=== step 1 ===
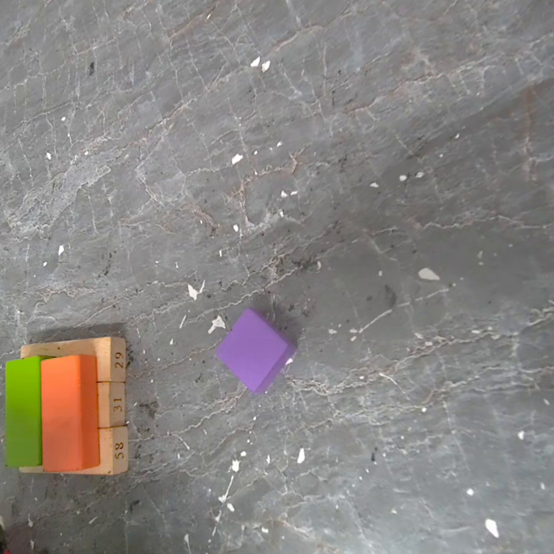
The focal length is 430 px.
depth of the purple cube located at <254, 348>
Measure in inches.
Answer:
approximately 8.4 inches
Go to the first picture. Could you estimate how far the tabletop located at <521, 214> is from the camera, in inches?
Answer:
approximately 7.3 inches
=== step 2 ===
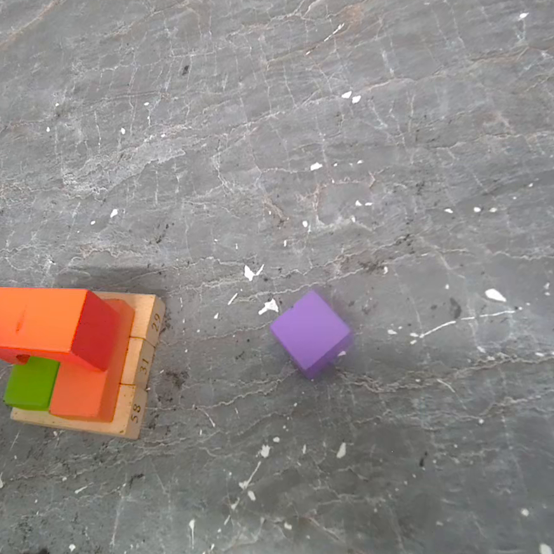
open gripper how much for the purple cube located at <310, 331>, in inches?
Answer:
approximately 1.2 inches
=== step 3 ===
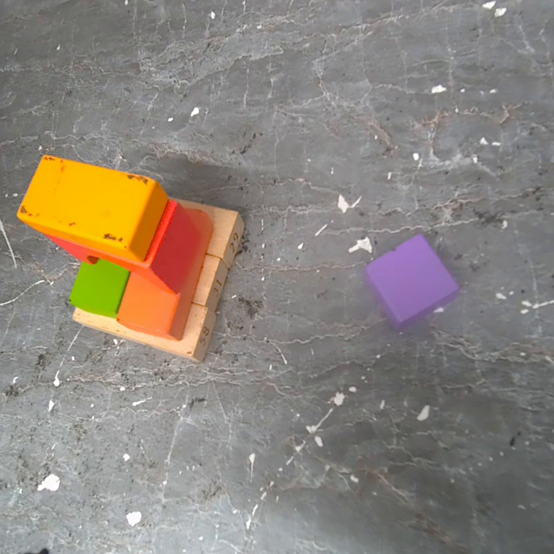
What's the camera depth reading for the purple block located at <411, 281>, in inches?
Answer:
approximately 7.3 inches
